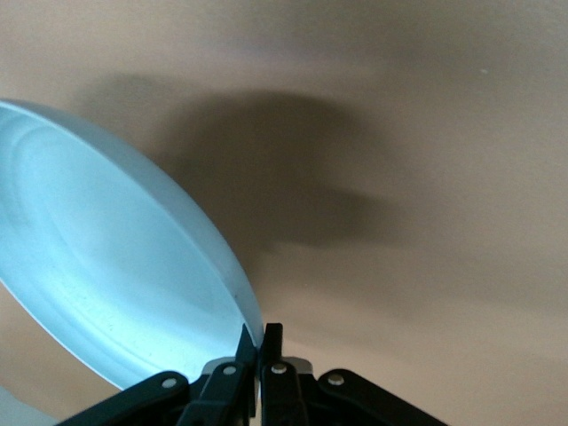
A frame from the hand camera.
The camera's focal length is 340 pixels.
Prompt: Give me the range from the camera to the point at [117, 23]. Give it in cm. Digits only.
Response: 19.0

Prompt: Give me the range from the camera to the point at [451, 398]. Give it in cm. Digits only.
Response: 25.0

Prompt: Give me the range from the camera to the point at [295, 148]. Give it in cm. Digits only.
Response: 19.1

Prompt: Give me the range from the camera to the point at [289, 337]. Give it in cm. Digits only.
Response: 28.0

